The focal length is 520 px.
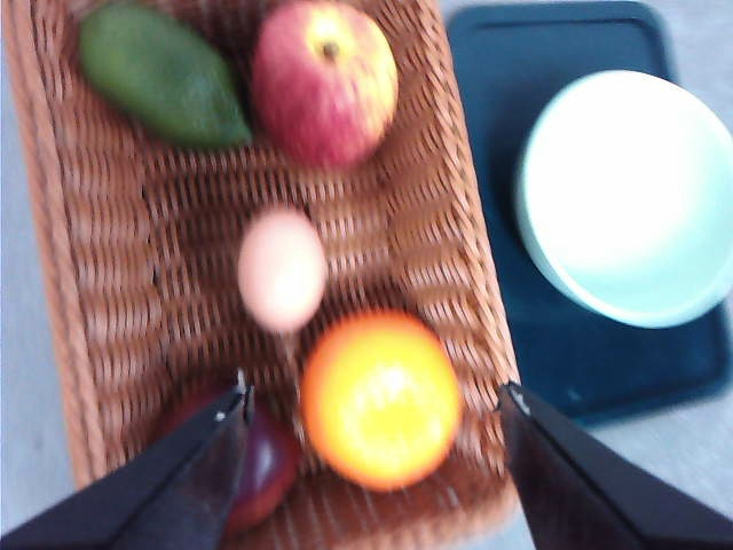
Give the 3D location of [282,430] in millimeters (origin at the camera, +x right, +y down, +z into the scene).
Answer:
(-44, 70, 233)

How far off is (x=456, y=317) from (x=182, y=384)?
14.5 cm

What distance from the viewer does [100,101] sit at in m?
0.258

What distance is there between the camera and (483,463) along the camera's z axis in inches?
10.35

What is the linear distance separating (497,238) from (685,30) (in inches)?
8.43

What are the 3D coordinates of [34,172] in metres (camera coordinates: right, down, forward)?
(-0.143, -0.042, 0.216)

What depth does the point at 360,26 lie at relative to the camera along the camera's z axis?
242 mm

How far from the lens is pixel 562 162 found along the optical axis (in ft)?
1.058

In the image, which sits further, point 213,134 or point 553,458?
point 213,134

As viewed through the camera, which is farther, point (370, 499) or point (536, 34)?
point (536, 34)

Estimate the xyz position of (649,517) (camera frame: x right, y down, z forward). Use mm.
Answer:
(38, 35, 74)

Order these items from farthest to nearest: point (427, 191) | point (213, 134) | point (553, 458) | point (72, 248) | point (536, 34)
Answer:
point (536, 34)
point (427, 191)
point (213, 134)
point (72, 248)
point (553, 458)

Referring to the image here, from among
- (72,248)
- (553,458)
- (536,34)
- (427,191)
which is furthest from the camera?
(536,34)

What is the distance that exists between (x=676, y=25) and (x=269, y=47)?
30.4cm

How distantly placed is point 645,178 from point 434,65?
168 mm

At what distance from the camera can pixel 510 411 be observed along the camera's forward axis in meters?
0.118

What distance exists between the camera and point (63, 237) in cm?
21.8

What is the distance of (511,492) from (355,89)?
0.200 metres

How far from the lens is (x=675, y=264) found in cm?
31.6

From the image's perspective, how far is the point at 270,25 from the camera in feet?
0.768

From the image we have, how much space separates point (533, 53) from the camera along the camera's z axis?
0.342 metres

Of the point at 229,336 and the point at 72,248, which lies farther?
the point at 229,336

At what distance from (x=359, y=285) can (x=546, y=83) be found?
185mm
